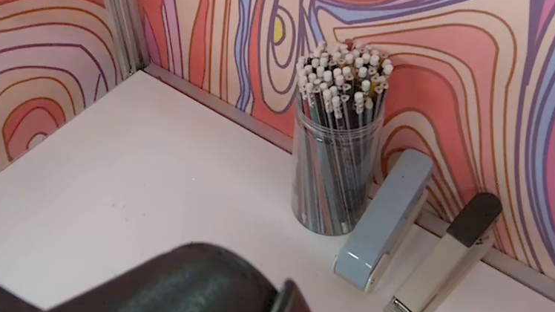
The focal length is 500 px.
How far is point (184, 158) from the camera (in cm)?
64.6
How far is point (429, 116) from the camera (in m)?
0.523
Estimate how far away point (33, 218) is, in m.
0.594
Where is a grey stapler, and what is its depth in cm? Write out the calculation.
Pixel: (393, 210)
Edges: (349, 282), (425, 155)
Size in pixels = sqrt((425 - 349)**2 + (282 - 155)**2) = 148 px
Physical size ~ 15.1 cm
Depth = focal length * physical size / size in pixels = 500 * 15.1 / 148 = 51.0 cm
